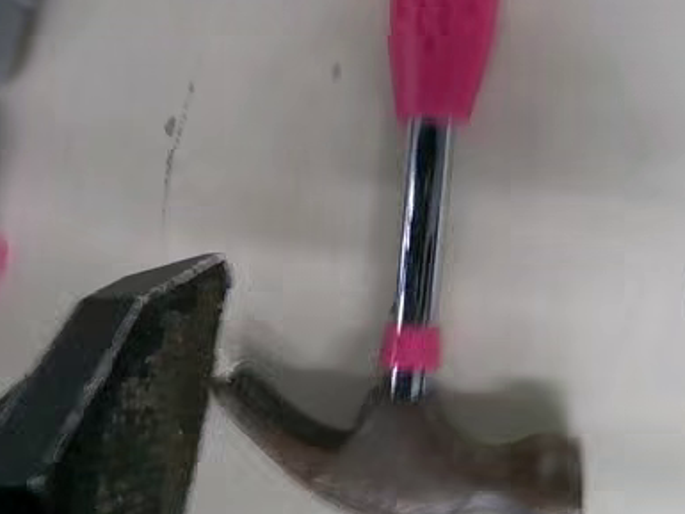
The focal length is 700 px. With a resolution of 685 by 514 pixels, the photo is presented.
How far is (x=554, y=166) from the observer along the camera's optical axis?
5.44 inches

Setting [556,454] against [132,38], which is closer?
[556,454]

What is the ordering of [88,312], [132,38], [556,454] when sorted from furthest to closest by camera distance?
[132,38] > [556,454] > [88,312]

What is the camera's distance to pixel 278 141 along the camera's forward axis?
150mm

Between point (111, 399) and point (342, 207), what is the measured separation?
0.087 meters

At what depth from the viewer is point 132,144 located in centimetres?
15.6

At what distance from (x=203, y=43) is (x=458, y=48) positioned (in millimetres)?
56

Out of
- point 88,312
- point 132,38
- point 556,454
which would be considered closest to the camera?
point 88,312

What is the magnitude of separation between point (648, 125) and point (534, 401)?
2.36 inches

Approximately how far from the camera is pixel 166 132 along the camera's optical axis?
0.508 ft

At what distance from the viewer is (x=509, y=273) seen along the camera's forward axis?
0.461 ft

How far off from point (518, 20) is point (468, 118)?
0.023m

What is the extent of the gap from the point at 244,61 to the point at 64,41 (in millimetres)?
41

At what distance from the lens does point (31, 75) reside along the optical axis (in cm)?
15.9

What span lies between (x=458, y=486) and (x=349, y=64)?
8.8cm

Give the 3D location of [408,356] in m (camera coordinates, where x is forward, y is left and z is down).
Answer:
(0.142, -0.014, 0.020)

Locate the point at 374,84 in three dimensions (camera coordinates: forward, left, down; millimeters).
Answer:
(146, -7, -36)

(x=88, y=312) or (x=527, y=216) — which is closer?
(x=88, y=312)

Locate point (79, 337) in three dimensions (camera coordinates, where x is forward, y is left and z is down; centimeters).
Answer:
(7.1, 2.6, 0.8)

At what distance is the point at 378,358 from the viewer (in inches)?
5.77

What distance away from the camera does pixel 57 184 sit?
15.9 centimetres

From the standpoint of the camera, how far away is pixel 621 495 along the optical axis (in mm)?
133
